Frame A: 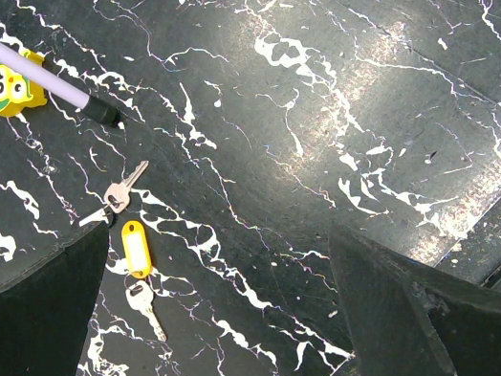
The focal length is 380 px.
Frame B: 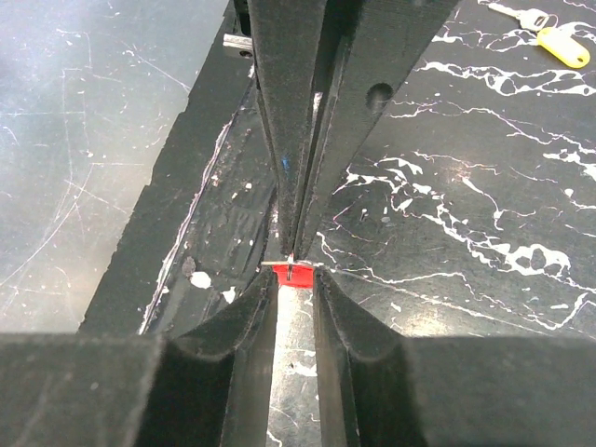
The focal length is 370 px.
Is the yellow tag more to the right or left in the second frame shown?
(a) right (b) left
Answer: a
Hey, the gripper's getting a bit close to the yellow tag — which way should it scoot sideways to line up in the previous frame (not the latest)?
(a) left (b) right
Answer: a
